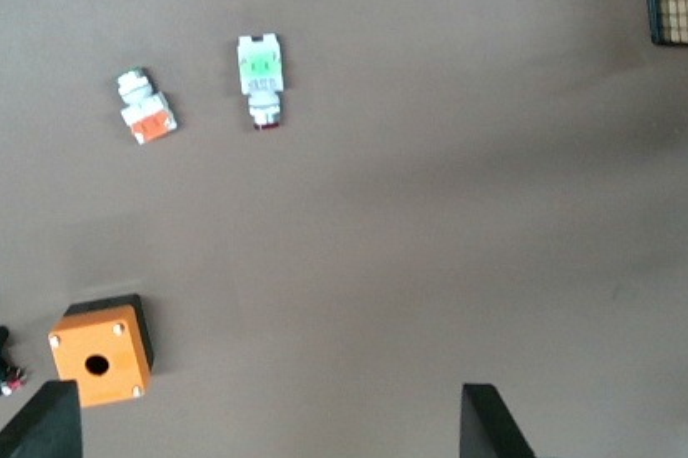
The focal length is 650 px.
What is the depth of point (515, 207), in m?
0.65
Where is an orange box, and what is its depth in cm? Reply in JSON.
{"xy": [100, 340], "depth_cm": 57.9}
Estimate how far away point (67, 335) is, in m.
0.58
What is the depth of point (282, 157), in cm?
61.4
